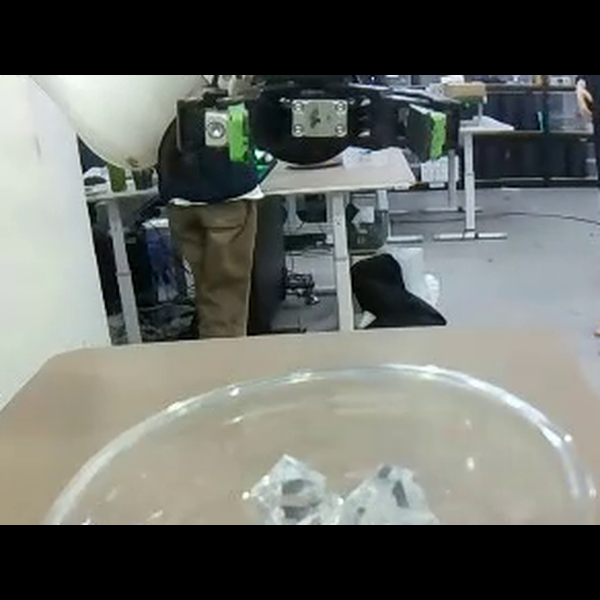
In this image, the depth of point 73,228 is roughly 189 centimetres.
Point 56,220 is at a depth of 177 centimetres.
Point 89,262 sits 199 centimetres from the camera.
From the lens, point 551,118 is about 564 centimetres away.
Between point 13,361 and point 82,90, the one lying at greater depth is point 13,361.
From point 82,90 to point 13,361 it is 145 centimetres.
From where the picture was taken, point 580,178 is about 567 centimetres away.
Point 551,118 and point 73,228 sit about 473 centimetres from each other.
